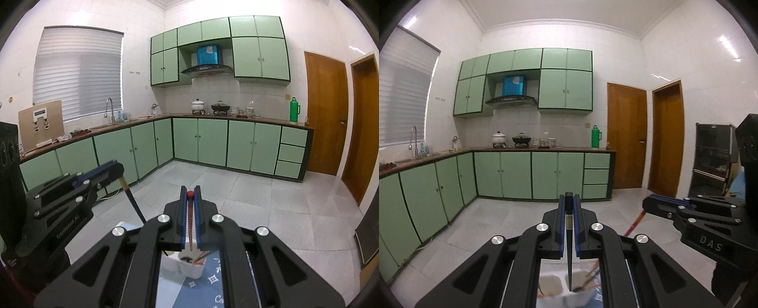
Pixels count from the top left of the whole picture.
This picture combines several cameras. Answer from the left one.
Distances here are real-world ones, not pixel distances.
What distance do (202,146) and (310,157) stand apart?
6.242 feet

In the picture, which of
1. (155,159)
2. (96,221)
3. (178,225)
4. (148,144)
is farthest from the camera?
(155,159)

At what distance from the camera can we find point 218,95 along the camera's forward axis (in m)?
2.352

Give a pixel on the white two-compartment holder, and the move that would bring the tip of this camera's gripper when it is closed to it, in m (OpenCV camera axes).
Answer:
[190,267], offset (-0.002, 0.239, 0.150)

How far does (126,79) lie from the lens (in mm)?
1965

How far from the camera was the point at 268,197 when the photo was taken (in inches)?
56.20

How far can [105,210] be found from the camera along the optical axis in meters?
1.272

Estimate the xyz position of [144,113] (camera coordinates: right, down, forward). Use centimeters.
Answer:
(-82.2, -73.8, 245.7)

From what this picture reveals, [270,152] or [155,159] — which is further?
[155,159]

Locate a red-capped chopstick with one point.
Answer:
[190, 220]

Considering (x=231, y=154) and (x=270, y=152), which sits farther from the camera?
(x=231, y=154)

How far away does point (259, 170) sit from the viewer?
1.871 meters

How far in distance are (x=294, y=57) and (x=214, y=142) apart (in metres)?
1.994

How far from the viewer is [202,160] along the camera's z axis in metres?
2.297

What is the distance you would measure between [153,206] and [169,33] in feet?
8.830

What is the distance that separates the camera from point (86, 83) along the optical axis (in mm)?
1405

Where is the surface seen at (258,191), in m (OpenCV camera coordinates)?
(0.812, 0.438, 1.561)

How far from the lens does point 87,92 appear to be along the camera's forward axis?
1459 millimetres

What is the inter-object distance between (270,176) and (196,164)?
1.187 m
